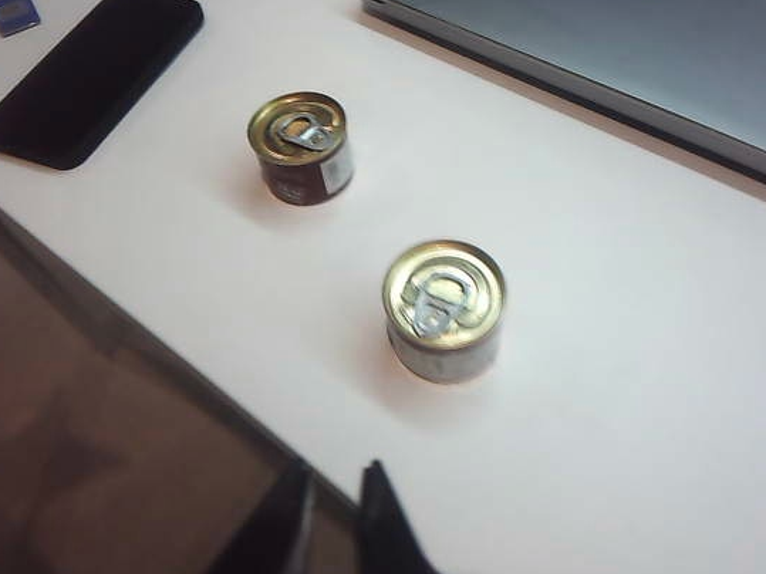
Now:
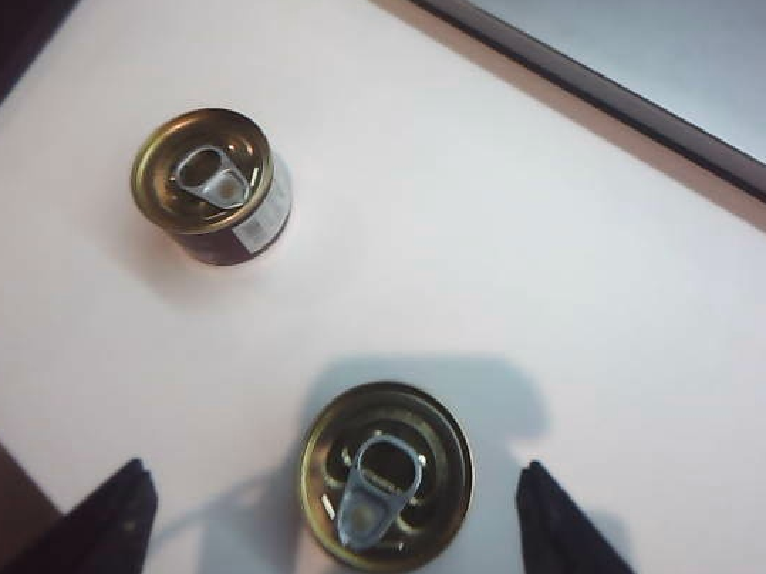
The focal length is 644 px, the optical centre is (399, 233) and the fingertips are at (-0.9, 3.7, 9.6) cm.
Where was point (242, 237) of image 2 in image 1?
[325, 175]
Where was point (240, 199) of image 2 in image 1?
[327, 144]
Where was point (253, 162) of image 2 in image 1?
[334, 125]
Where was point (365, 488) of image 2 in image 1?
[432, 302]
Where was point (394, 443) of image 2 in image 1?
[449, 277]
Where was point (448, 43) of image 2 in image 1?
[459, 65]
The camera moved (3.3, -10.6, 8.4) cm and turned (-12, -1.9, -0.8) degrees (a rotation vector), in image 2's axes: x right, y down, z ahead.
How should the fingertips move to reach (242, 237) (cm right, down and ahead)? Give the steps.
Same point in image 1: (325, 175)
Lens distortion: small
Without the rotation = (325, 175) rotated by (12, 1.9, 0.8) degrees = (346, 34)
Shift in y = 34 − 237 = -203 px
Pixels from centre = 34 − 233 = -199 px
Depth = (focal length × move down − pixels from centre × move ahead) / shift = (644 × (-10.6) − (-199) × 8.4) / (-203) = (-6826.4 − (-1671.6)) / (-203) = -5154.8 / (-203) = 25.4 cm
Right of the camera = (x − centre x) × depth / focal length = (242 − 399) × 25.4 / 644 = -6.2 cm
Down from the camera = (y − centre y) × depth / focal length = (237 − 233) × 25.4 / 644 = 0.2 cm
Offset = (right, down, depth) − fingertips = (-6.2, 0.2, 25.4) − (-0.9, 3.7, 9.6) = (-5.3, -3.5, 15.8) cm
Would closing now pinch that exact spot? no
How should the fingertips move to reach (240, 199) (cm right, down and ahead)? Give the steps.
Same point in image 1: (327, 144)
Lens distortion: small
Without the rotation = (327, 144) rotated by (12, 1.9, 0.8) degrees = (348, 0)
Shift in y = 0 − 199 = -199 px
Pixels from centre = 0 − 233 = -233 px
Depth = (focal length × move down − pixels from centre × move ahead) / shift = (644 × (-10.6) − (-233) × 8.4) / (-199) = (-6826.4 − (-1957.2)) / (-199) = -4869.2 / (-199) = 24.5 cm
Right of the camera = (x − centre x) × depth / focal length = (240 − 399) × 24.5 / 644 = -6.0 cm
Down from the camera = (y − centre y) × depth / focal length = (199 − 233) × 24.5 / 644 = -1.3 cm
Offset = (right, down, depth) − fingertips = (-6.0, -1.3, 24.5) − (-0.9, 3.7, 9.6) = (-5.1, -5.0, 14.9) cm
Would closing now pinch that exact spot? no
